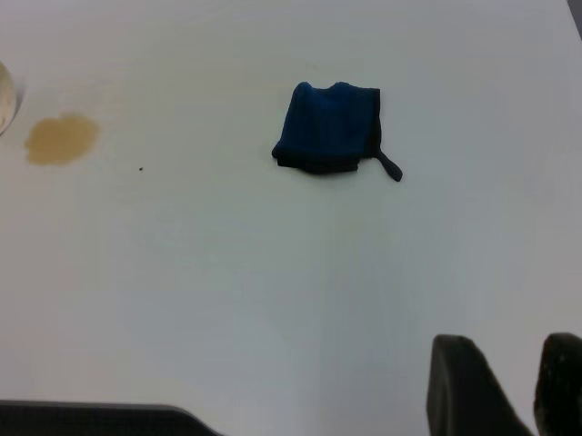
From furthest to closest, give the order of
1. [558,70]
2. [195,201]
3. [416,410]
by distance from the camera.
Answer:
1. [558,70]
2. [195,201]
3. [416,410]

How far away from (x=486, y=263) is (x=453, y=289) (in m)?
0.04

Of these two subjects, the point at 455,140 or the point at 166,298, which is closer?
the point at 166,298

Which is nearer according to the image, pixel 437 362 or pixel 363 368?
pixel 437 362

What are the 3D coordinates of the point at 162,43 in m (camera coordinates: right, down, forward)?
(-0.154, -0.224, 0.693)

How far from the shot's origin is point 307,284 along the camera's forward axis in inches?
20.27

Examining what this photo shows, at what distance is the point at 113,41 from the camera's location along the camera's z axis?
27.35 inches

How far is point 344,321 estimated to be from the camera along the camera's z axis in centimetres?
49.5

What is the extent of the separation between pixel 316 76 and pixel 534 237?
304mm

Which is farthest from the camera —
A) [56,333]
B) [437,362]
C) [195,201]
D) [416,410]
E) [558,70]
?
[558,70]

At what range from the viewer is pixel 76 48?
688 millimetres

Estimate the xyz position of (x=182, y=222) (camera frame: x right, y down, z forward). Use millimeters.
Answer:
(-104, -1, 552)

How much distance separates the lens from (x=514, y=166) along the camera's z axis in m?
0.59

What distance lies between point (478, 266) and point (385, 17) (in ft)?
1.20

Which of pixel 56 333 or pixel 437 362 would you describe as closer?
pixel 437 362

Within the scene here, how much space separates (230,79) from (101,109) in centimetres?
15.2

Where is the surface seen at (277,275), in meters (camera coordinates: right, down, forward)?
(-0.008, 0.050, 0.520)

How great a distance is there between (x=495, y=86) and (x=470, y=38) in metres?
0.09

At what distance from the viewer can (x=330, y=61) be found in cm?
67.6

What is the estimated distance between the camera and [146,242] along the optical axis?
0.54 metres

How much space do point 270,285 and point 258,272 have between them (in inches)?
0.72

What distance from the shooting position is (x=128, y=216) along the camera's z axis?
0.56 metres

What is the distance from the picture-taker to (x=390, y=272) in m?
0.52
